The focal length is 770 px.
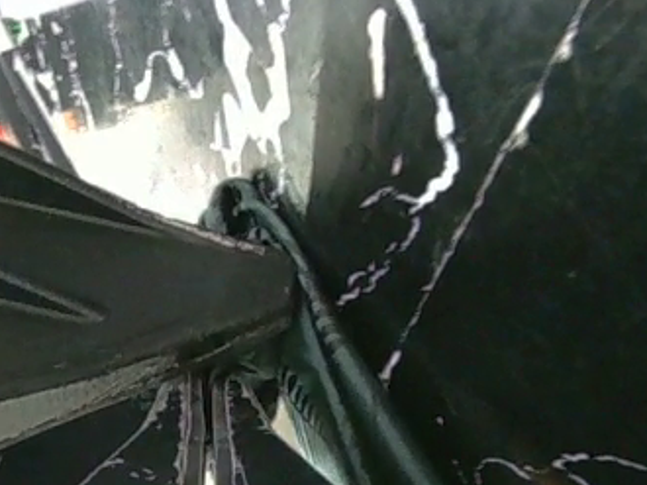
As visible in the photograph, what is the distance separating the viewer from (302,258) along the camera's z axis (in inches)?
5.43

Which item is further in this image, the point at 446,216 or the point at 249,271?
the point at 249,271

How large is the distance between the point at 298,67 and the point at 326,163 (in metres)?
0.015

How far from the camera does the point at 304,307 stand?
0.138m

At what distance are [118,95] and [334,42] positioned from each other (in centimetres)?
12.7

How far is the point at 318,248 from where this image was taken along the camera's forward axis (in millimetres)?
133

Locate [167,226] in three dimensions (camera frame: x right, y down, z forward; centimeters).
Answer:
(-2.8, -0.3, 13.4)

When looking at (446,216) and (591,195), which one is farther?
(446,216)

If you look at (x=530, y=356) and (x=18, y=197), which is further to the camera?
(x=18, y=197)

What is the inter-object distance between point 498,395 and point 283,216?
56 mm

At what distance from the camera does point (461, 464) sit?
11.5cm

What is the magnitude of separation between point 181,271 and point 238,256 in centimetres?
1.1

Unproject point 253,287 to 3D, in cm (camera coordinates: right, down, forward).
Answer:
(-1.2, 0.8, 13.0)

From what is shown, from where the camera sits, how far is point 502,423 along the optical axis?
10.1cm

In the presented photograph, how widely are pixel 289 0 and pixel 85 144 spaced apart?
196 millimetres

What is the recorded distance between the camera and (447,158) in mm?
91

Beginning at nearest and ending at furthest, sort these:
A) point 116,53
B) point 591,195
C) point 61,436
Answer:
point 591,195
point 61,436
point 116,53

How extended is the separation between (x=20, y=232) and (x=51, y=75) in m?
0.191

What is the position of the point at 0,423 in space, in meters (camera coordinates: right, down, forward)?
(-0.047, 0.026, 0.105)

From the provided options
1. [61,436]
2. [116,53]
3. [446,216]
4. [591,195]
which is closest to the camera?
[591,195]

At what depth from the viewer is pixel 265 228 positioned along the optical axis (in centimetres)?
14.6

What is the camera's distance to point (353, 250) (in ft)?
0.396

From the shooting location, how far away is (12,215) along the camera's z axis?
5.14 inches
